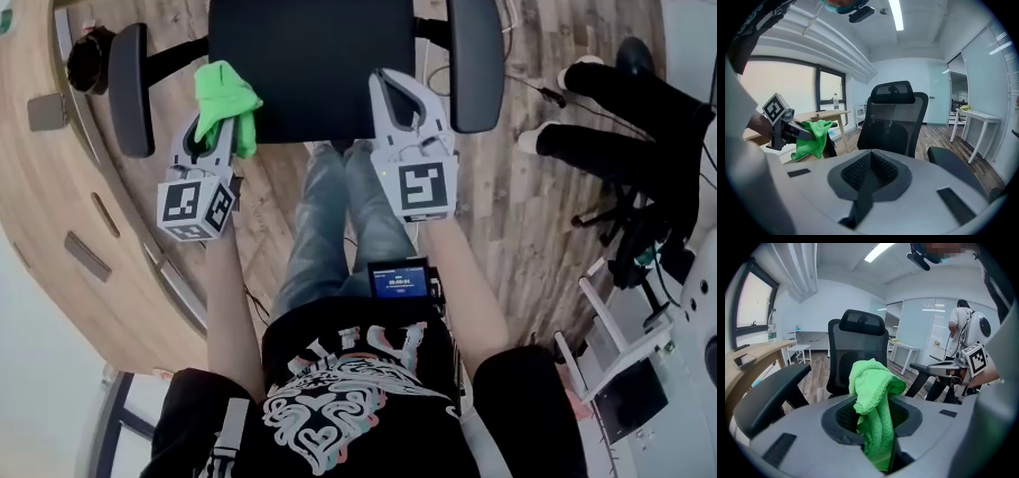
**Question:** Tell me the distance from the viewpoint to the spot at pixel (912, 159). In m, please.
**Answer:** 0.07

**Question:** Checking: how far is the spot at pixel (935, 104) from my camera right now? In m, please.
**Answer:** 2.09

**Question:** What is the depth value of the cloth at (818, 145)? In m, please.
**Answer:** 0.17

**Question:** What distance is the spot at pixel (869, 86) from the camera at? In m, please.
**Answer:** 2.99

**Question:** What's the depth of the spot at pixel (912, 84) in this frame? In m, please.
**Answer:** 2.33

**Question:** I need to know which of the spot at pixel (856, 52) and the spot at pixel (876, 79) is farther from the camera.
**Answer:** spot at pixel (876, 79)

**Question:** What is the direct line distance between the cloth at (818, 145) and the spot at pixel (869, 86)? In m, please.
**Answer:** 3.14

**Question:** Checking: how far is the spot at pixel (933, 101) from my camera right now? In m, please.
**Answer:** 2.11

